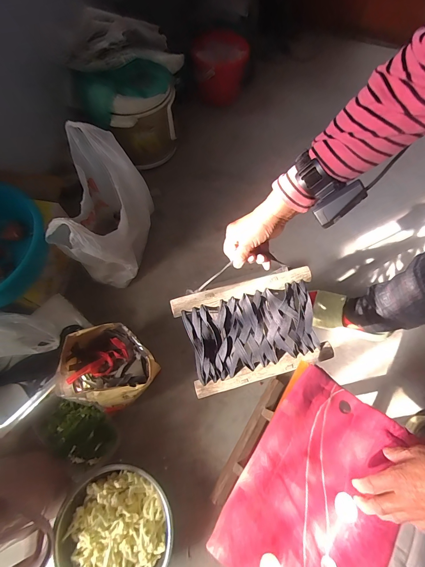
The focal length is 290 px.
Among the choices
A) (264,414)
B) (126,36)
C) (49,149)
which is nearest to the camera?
(264,414)

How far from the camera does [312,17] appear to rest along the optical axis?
1.297 meters

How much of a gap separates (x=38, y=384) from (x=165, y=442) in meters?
0.351

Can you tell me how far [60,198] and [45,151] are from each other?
0.244 meters

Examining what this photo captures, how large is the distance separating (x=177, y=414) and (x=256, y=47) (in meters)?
1.416

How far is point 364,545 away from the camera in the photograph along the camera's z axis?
40.8 cm

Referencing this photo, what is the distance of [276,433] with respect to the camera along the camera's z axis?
0.461 m

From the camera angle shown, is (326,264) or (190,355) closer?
(190,355)

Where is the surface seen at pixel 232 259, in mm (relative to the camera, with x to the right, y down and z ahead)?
(35, -42, 525)

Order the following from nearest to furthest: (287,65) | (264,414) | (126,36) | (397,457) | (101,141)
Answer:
(397,457) < (101,141) < (264,414) < (126,36) < (287,65)

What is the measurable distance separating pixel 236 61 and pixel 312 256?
2.542ft

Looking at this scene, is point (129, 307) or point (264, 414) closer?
point (264, 414)

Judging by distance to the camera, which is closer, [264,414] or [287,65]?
[264,414]

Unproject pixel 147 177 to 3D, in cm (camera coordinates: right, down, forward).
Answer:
(-23.0, -37.7, 104.4)

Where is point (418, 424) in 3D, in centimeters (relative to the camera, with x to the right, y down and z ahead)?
(49.9, 34.0, 70.9)

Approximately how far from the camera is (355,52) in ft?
4.864

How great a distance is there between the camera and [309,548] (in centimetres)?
41.2

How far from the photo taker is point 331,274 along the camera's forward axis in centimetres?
91.5

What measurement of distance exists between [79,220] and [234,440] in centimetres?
68.7

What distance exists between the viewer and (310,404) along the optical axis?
48.3 cm

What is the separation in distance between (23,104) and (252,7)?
0.899 meters

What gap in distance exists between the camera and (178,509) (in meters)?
0.654

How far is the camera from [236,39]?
3.542 ft
